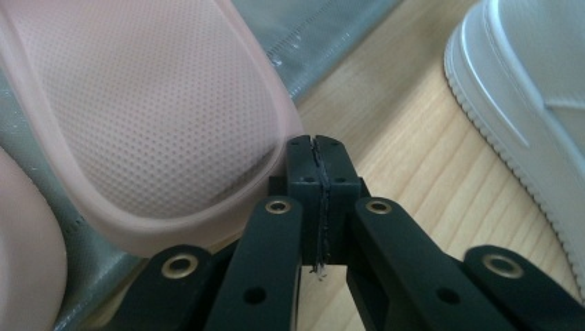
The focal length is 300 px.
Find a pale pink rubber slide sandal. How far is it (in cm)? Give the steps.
Pixel: (159, 109)
Opposite edges: (44, 154), (258, 47)
Size in pixels = sqrt((258 - 44)**2 + (154 - 47)**2) = 239 px
Physical size ~ 7.5 cm
Distance = focal length * physical size / size in pixels = 300 * 7.5 / 239 = 9.4 cm
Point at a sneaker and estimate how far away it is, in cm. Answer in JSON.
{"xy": [515, 54], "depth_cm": 13.0}
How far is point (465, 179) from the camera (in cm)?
15.0
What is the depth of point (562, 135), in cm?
12.2
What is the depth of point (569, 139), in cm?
12.1
